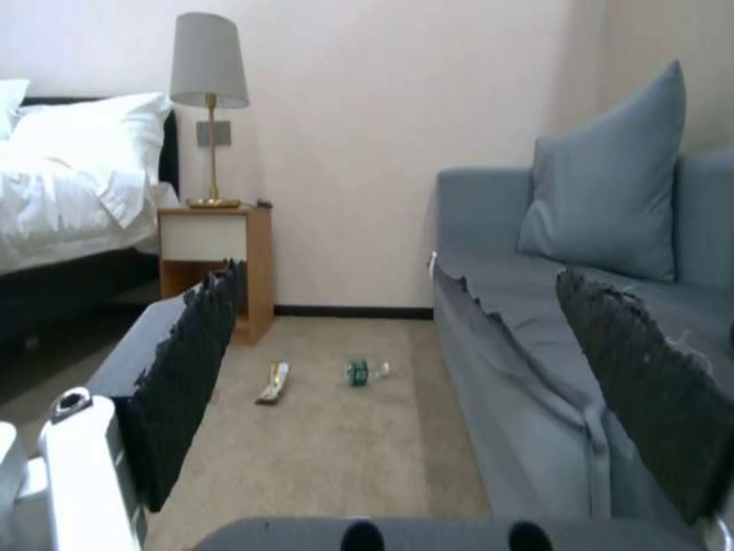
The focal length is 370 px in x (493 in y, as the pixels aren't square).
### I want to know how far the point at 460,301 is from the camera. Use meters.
1.00m

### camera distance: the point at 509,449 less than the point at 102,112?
yes

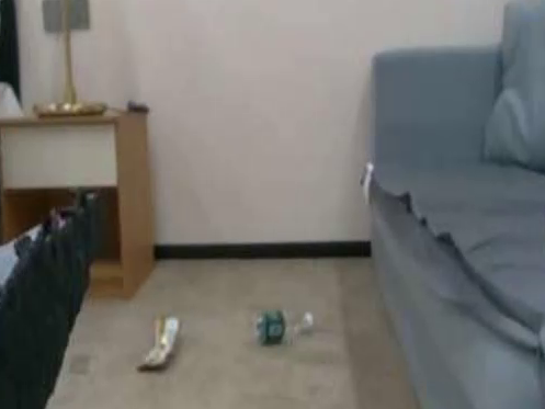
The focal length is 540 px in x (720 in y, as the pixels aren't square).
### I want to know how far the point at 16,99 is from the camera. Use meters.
2.04m

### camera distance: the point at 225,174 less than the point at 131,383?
no

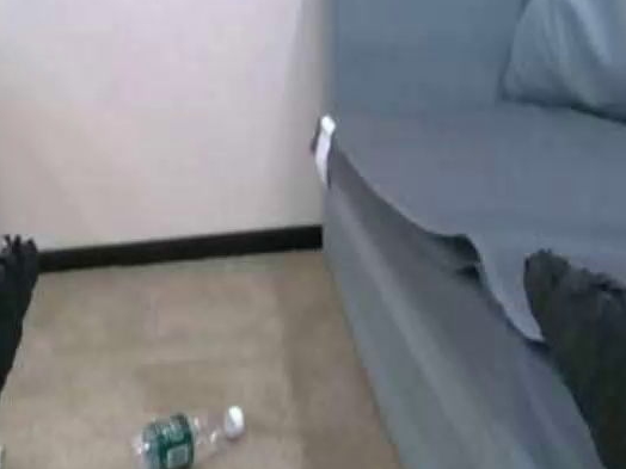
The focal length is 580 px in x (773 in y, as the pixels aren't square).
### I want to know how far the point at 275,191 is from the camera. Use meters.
1.46m

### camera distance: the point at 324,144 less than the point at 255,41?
yes

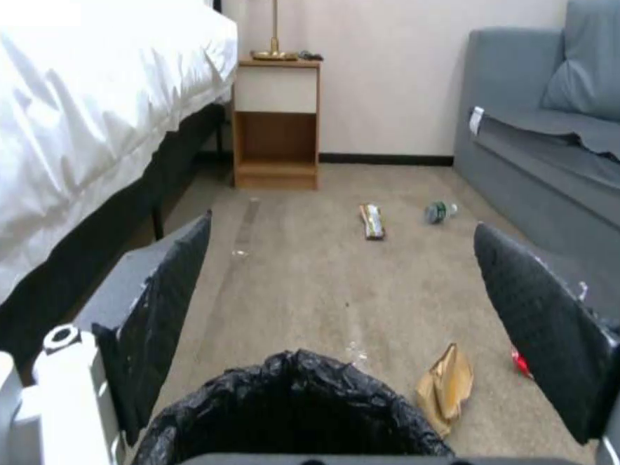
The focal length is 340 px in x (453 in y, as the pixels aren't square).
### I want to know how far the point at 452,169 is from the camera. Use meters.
1.99m

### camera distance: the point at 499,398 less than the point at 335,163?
yes

